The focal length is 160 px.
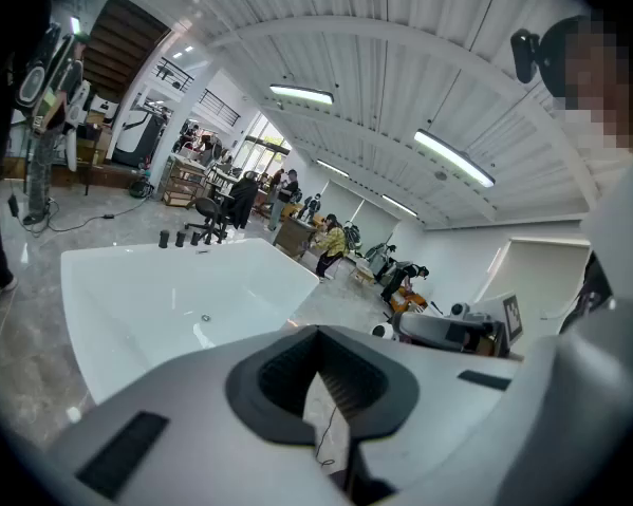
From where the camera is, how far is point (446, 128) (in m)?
1.330

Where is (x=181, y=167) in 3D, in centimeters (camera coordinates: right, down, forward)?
(-211.4, -132.9, 186.3)

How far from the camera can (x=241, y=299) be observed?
47.98 inches

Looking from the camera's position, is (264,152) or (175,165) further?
(264,152)

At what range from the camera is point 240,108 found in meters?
4.312

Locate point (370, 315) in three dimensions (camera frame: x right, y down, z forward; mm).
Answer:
(955, 1112, 2666)

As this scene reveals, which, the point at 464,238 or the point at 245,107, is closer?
the point at 464,238

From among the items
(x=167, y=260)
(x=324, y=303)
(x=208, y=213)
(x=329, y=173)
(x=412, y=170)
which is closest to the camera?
(x=167, y=260)

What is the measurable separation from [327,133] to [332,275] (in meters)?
3.310

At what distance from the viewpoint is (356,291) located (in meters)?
3.351

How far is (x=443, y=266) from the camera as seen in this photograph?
10.843 feet

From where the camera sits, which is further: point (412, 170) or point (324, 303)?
point (412, 170)

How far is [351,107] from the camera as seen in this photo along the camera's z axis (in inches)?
76.61

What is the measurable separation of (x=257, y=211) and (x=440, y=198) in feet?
15.537

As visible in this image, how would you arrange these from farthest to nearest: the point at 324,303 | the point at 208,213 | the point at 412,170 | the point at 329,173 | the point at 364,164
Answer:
the point at 329,173
the point at 364,164
the point at 412,170
the point at 324,303
the point at 208,213

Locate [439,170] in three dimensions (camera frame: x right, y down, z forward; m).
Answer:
(2.012, -1.342, 2.064)

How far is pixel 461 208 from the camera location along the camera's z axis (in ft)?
9.100

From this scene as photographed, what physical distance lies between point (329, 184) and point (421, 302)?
160.94 inches

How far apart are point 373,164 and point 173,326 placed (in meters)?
4.526

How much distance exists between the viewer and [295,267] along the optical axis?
1380mm

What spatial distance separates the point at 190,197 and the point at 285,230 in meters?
1.928

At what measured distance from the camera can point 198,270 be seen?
0.843m

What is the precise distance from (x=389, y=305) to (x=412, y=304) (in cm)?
84.0
